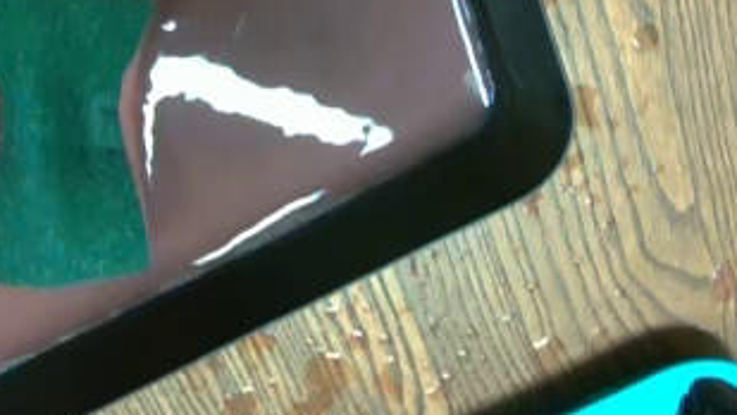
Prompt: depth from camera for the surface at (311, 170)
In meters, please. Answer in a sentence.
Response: In camera coordinates, the surface at (311, 170) has a depth of 0.260 meters.

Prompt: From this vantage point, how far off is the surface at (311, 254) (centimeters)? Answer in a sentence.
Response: Relative to the camera, the surface at (311, 254) sits at a depth of 25.4 centimeters.

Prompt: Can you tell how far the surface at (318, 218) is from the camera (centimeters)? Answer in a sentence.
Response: From where the picture was taken, the surface at (318, 218) is about 26.6 centimeters away.

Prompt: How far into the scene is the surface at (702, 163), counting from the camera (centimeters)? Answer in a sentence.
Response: Measured from the camera, the surface at (702, 163) is 31.1 centimeters away.

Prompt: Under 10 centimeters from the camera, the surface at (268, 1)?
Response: No.

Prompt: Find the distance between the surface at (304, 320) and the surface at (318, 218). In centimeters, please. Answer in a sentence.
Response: The surface at (304, 320) and the surface at (318, 218) are 4.4 centimeters apart.

